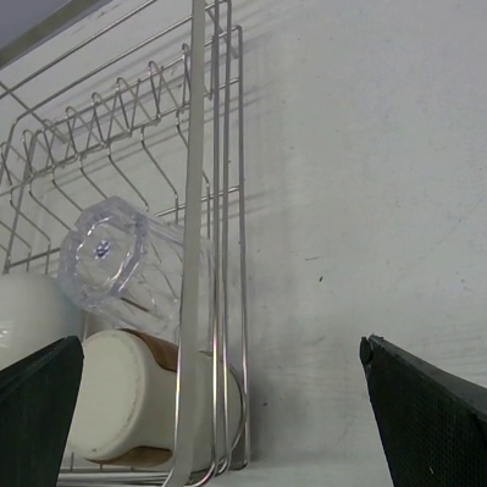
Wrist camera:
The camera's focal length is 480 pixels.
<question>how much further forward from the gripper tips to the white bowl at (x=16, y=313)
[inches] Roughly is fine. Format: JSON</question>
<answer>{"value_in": 5}</answer>
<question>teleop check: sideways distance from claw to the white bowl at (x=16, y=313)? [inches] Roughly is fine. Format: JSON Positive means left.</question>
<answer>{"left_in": 6}</answer>
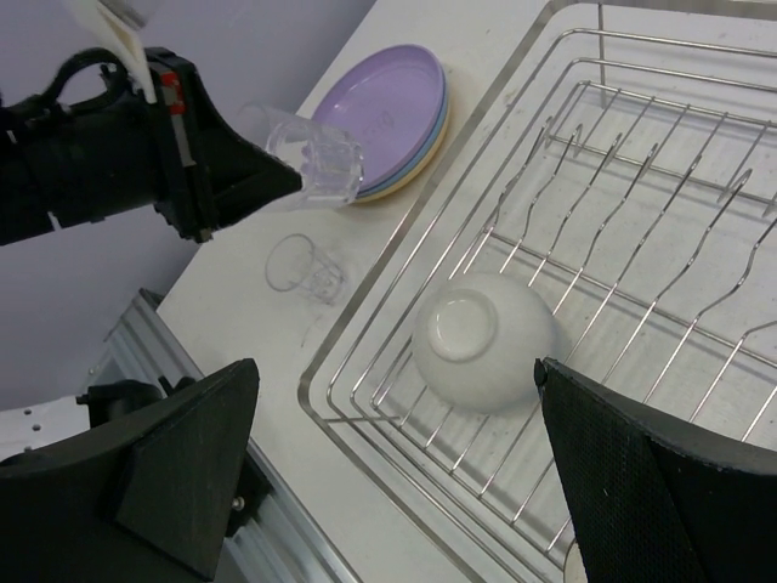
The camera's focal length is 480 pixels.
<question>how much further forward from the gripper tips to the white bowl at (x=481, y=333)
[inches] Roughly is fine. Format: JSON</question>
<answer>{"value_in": 5}</answer>
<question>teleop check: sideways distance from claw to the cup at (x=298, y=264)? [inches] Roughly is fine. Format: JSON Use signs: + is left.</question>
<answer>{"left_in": 5}</answer>
